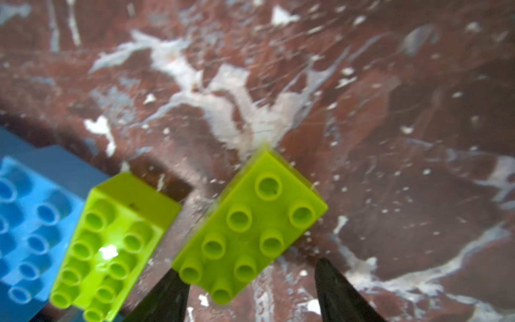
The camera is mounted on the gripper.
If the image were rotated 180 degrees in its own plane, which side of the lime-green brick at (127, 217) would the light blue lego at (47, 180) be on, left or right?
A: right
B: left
A: right

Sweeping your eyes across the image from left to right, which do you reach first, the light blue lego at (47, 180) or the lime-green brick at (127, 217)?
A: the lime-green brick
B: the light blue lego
B: the light blue lego

